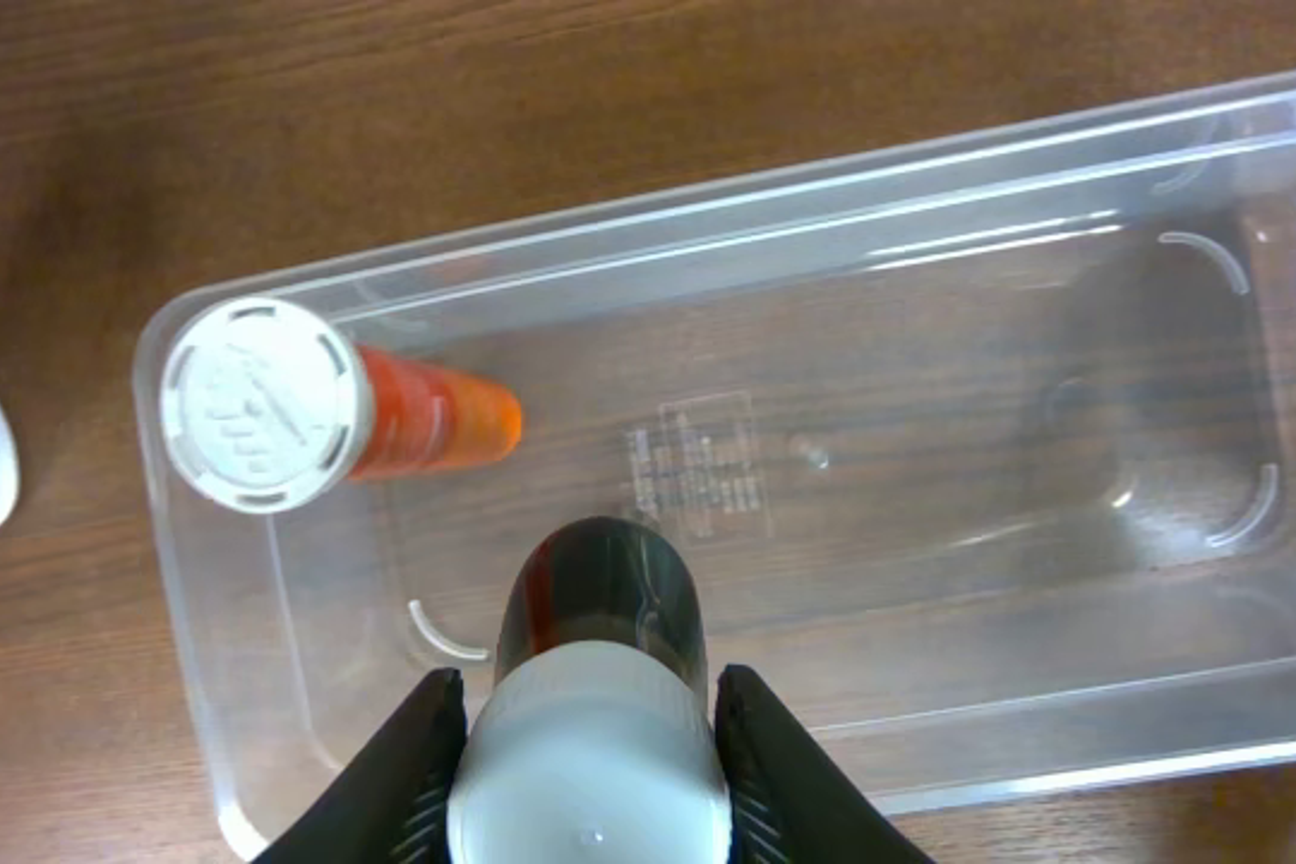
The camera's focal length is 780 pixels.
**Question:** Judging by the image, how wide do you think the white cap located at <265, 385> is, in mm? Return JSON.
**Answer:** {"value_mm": 35}

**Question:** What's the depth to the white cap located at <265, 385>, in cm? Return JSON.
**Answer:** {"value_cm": 12}

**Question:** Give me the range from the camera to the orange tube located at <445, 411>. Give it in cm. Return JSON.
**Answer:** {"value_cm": 17}

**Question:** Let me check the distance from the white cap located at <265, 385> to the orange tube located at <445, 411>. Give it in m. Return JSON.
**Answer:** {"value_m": 0.05}

